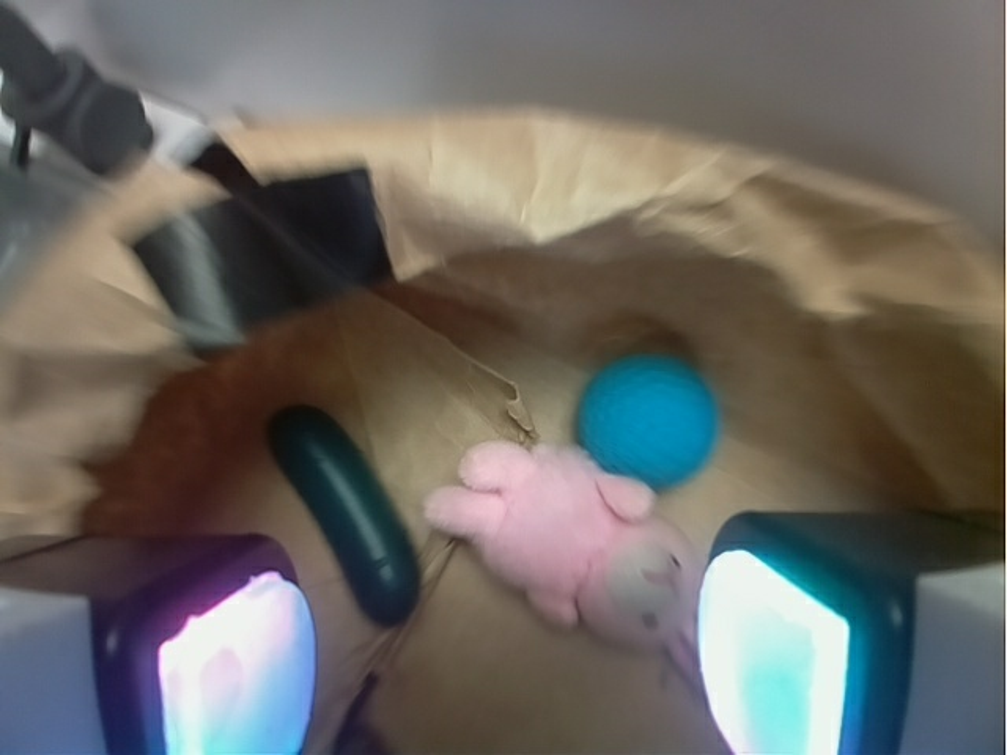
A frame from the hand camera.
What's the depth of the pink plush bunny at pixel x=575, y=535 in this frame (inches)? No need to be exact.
5
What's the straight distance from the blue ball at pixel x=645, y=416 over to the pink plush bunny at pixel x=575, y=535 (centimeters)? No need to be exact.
4
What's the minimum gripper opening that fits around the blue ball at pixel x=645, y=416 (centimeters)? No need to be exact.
4
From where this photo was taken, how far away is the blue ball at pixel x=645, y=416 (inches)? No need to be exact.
6
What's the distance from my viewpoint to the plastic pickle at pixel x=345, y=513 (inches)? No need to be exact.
6
